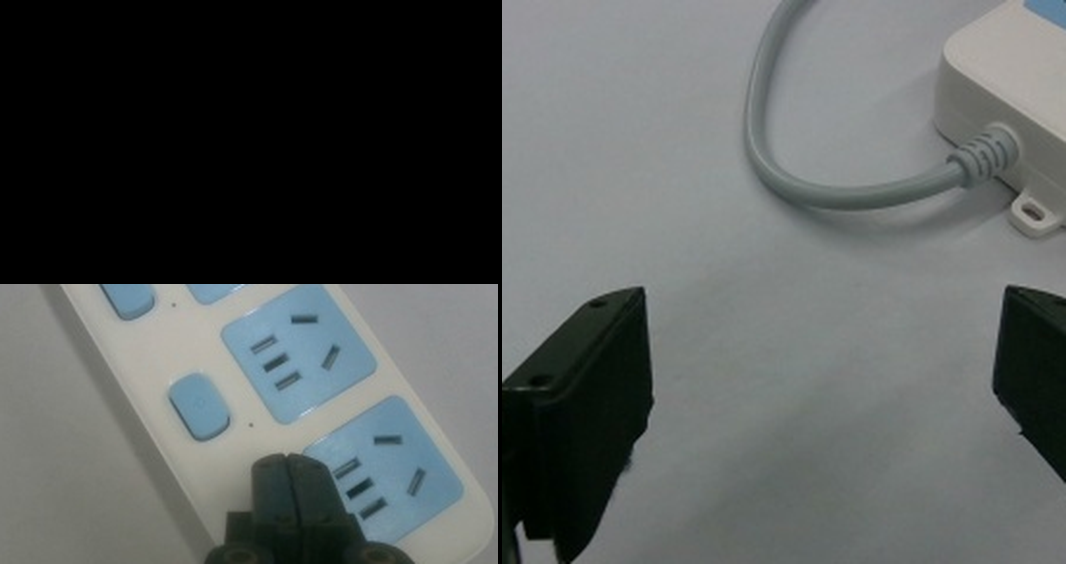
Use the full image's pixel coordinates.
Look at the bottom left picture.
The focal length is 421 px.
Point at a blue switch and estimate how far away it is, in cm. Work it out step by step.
Pixel: (197, 406)
Endpoints: (182, 377), (217, 435)
Span in pixels = sqrt((217 - 182)^2 + (435 - 377)^2) = 68 px
Actual span ≈ 1.9 cm
Distance = focal length * actual span / span in pixels = 421 * 1.9 / 68 = 11.8 cm
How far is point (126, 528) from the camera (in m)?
0.138
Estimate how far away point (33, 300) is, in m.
0.149
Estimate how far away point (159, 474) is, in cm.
14.1
